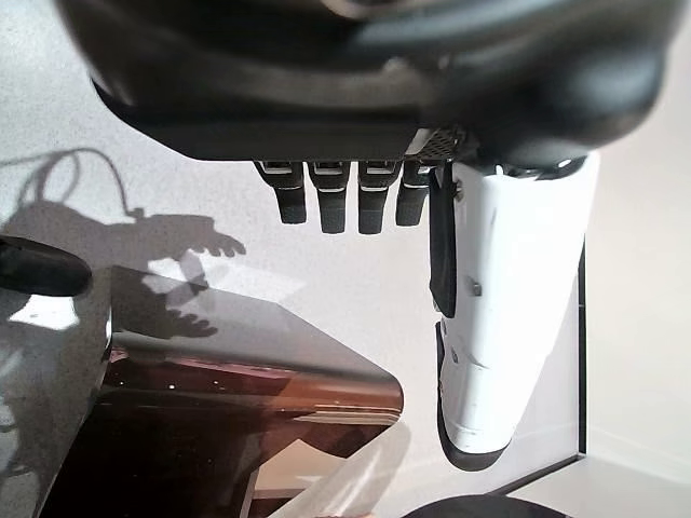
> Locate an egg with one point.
not visible
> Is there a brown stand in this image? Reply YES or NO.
YES
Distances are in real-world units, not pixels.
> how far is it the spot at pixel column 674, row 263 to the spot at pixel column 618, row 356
39 cm
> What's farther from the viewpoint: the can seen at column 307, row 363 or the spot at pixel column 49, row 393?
can not found
